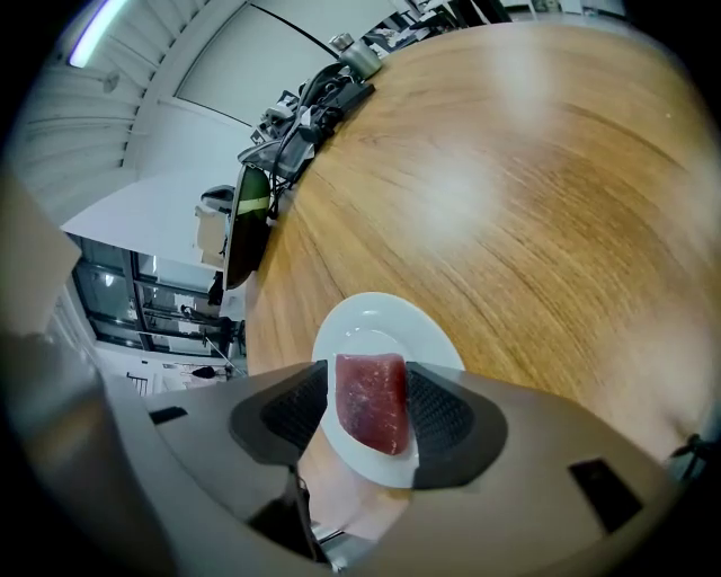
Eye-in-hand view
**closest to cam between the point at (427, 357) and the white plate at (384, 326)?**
The point at (427, 357).

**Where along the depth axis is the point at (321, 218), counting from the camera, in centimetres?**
24.5 cm.

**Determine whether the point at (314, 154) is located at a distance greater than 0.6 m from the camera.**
No.

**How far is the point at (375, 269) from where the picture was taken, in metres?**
0.148 m.

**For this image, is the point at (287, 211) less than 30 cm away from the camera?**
No.

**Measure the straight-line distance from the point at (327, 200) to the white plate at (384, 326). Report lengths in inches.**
8.5 in.

